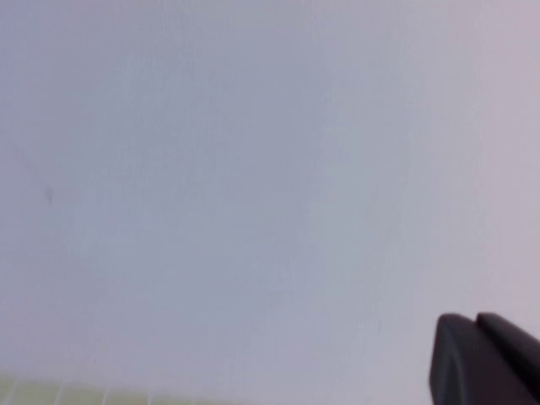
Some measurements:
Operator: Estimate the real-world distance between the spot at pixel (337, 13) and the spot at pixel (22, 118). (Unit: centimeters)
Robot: 35.0
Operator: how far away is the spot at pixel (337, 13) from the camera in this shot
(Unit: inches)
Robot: 21.2
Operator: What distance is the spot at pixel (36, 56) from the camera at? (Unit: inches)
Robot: 20.9
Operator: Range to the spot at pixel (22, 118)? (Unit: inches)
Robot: 21.5
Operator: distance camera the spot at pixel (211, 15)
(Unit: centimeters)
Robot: 53.1
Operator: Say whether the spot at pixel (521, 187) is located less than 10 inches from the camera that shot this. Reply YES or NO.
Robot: NO
